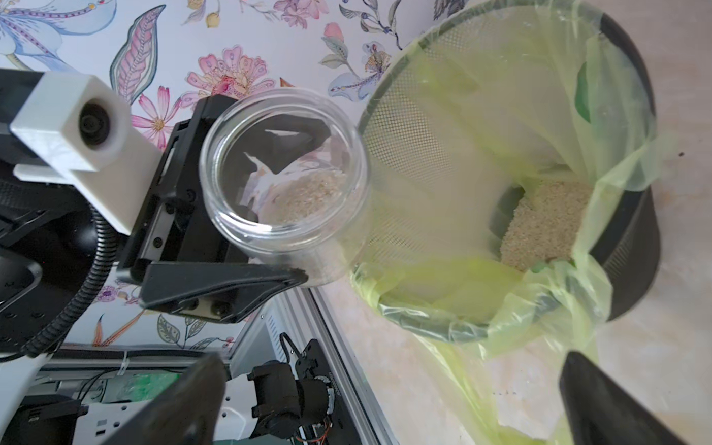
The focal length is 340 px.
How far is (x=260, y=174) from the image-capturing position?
0.19 m

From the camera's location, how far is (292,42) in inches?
23.75

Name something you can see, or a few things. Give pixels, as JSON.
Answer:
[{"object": "bin", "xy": [632, 235]}]

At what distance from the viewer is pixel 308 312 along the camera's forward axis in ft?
2.37

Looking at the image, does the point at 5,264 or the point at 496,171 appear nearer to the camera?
the point at 5,264

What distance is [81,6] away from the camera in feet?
1.55

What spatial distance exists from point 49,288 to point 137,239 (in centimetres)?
8.3

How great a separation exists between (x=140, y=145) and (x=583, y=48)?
26.9cm

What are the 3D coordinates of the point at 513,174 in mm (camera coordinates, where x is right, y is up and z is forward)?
(192, 55, 393)

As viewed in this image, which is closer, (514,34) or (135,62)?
(514,34)

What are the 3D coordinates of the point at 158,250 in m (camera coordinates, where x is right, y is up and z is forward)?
(-0.113, -0.014, 0.213)

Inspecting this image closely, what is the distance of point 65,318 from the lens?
0.818 feet

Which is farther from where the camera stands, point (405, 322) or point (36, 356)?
point (36, 356)

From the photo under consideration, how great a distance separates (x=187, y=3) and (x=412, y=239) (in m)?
0.48

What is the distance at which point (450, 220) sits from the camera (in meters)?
0.36

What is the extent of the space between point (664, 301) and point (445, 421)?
0.29m

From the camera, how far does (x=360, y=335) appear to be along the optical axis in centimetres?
61.8

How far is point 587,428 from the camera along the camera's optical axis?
0.09 m
